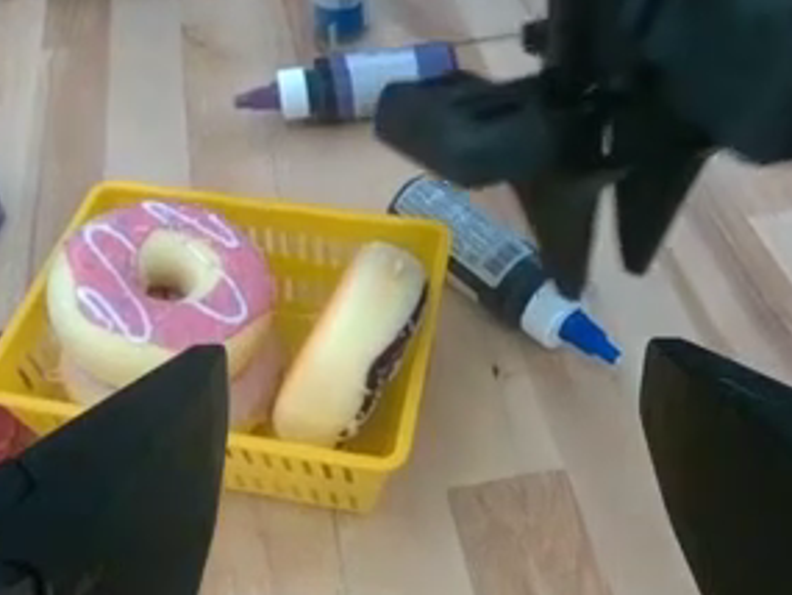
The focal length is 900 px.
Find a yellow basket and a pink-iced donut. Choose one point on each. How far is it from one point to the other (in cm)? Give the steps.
Yellow basket: pixel (307, 237), depth ≈ 37.2 cm
Pink-iced donut: pixel (165, 287), depth ≈ 34.4 cm
Difference across the image ≈ 5.6 cm
Depth difference = 37.2 - 34.4 = 2.8 cm
Total distance = √(difference across the image² + depth difference²) = √(5.6² + 2.8²) = 6.3 cm
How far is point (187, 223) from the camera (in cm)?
35.1
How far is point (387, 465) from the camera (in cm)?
28.7
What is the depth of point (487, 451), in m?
0.353
